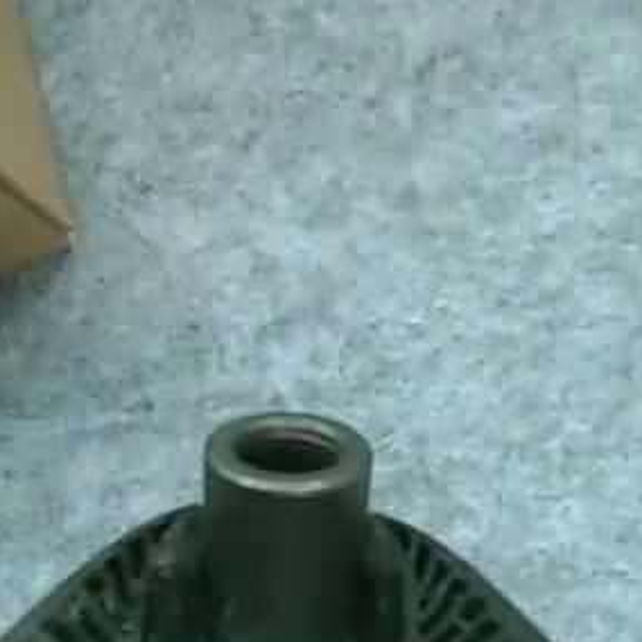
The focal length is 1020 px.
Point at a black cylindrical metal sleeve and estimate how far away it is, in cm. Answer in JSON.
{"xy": [283, 523], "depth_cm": 10.2}
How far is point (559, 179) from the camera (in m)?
0.18
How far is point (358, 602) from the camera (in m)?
0.11
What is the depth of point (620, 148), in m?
0.18
